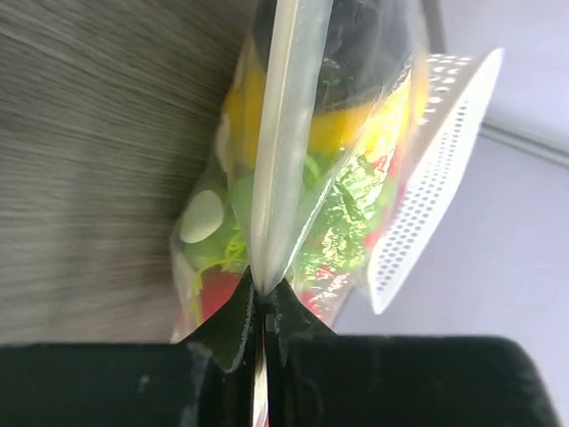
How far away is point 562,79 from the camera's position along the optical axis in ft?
1.595

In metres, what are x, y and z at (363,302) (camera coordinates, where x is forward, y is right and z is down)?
(0.846, 0.165, 0.189)

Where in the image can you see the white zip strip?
[281,127]

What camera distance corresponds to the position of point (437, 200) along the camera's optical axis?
0.624 metres

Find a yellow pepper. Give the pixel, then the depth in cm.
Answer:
(344, 127), 16.6 cm

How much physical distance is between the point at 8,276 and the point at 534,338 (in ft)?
2.677

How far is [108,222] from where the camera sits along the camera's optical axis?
7.54 inches

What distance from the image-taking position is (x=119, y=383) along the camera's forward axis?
0.031m

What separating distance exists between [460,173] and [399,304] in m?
0.342

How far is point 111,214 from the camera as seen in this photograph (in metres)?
0.190

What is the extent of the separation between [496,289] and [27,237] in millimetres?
782

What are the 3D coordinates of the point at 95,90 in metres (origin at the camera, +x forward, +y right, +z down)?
(0.155, -0.074, -0.048)

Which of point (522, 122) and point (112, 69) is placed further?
point (522, 122)

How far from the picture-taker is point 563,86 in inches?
19.77

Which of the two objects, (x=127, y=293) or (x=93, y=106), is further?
(x=127, y=293)

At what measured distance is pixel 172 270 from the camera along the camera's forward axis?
25.4cm

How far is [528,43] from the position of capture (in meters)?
0.442

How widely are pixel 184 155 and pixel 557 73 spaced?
47.3cm

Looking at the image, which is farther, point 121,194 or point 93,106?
point 121,194
